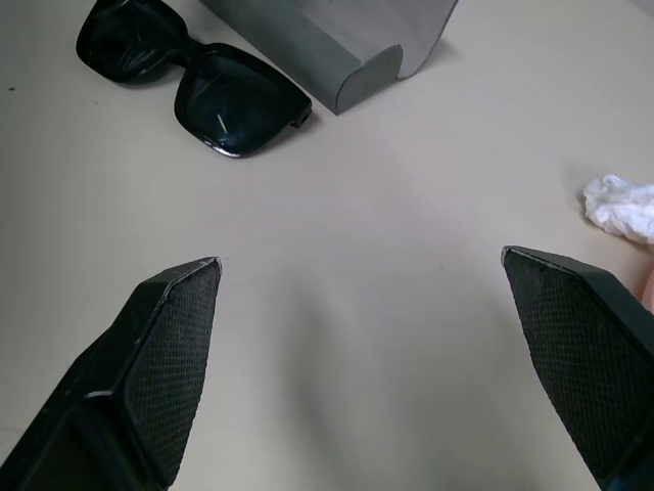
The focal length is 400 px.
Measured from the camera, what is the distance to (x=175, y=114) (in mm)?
210

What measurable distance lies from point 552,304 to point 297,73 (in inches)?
8.03

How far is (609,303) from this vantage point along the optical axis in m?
0.065

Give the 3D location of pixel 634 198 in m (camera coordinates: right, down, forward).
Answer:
(0.161, -0.023, 0.209)

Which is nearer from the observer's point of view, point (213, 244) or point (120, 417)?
point (120, 417)

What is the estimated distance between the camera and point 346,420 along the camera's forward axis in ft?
0.483

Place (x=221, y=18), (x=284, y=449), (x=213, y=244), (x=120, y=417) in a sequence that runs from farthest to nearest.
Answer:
(x=221, y=18), (x=213, y=244), (x=284, y=449), (x=120, y=417)

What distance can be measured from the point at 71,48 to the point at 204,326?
0.226m

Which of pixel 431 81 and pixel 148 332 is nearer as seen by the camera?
pixel 148 332

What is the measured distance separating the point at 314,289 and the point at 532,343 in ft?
0.325

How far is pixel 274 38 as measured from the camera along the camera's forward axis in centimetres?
23.7

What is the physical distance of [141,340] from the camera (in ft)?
0.201

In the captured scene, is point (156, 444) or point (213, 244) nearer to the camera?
point (156, 444)

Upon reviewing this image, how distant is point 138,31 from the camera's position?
218 mm

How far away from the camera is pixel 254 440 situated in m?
0.136

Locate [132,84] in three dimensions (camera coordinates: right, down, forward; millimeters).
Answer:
(-107, -88, 222)

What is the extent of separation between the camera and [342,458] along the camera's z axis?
5.50 inches

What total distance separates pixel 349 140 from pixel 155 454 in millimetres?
192

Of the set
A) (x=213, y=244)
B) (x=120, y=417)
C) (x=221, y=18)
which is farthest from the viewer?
(x=221, y=18)

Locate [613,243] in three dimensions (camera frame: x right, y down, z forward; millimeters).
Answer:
(156, 0, 217)

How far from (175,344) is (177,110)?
0.561ft

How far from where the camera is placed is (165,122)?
0.694ft

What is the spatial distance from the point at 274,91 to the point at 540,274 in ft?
0.554
